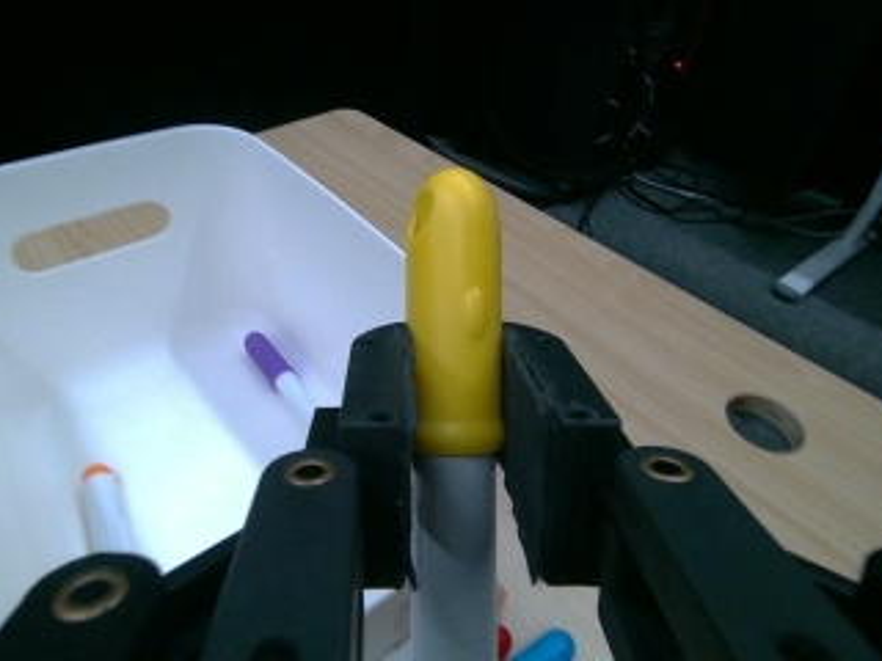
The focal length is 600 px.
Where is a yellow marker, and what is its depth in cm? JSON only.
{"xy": [456, 240], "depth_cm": 9.7}
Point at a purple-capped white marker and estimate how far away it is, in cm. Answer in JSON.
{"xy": [265, 353], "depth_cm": 37.6}
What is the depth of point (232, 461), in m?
0.339
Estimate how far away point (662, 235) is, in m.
1.714
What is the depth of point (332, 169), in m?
0.597
